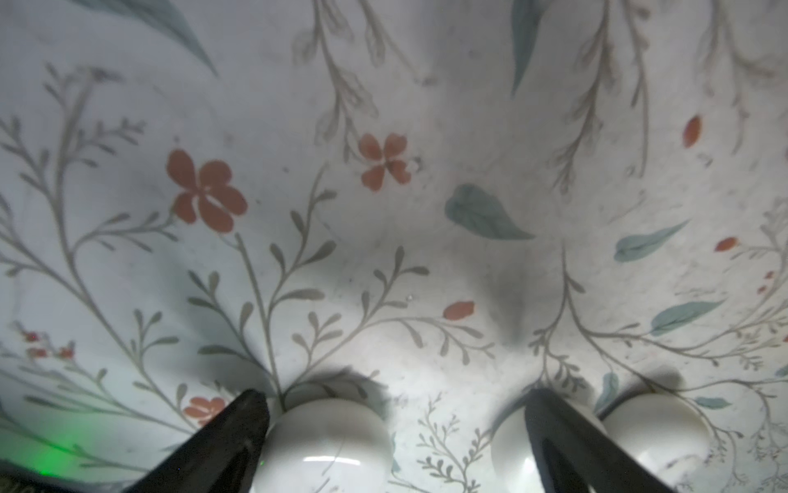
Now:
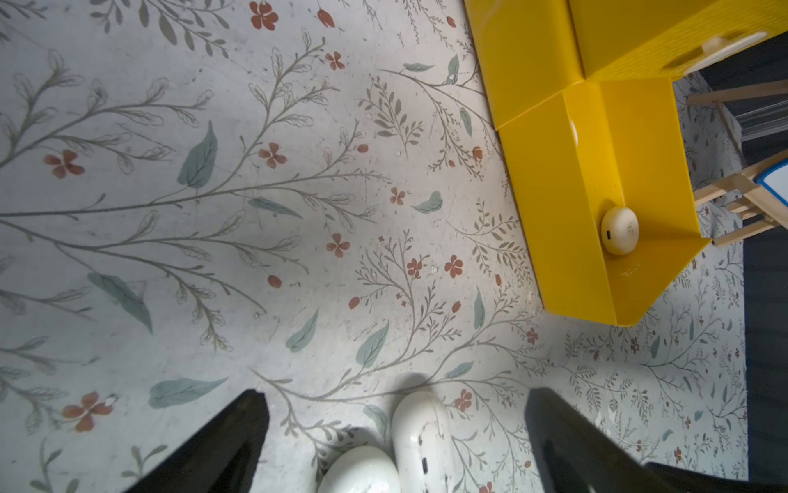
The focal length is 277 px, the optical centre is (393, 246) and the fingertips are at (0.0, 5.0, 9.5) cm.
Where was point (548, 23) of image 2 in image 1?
out of view
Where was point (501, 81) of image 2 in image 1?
out of view
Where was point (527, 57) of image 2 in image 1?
out of view
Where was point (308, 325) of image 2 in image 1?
[660, 235]
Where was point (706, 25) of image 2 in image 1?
out of view
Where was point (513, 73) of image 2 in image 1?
out of view
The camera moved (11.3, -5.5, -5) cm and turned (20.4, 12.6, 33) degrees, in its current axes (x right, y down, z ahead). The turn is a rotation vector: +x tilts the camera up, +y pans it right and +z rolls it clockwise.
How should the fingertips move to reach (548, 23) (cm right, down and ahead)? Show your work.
Match in image 1: out of view, so can't triangulate
Depth: about 17.5 cm
Right of the camera: about 9.8 cm
Down from the camera: about -13.2 cm
Offset = (right, down, depth) - fingertips = (9.8, -13.2, 17.5) - (0.0, 5.0, 9.5) = (9.8, -18.2, 8.0) cm
Between the fingers? no
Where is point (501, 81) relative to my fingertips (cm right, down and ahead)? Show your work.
Match in image 1: out of view, so can't triangulate
Depth: about 21.6 cm
Right of the camera: about 8.5 cm
Down from the camera: about -12.0 cm
Offset = (right, down, depth) - fingertips = (8.5, -12.0, 21.6) - (0.0, 5.0, 9.5) = (8.5, -17.0, 12.1) cm
Between the fingers? no
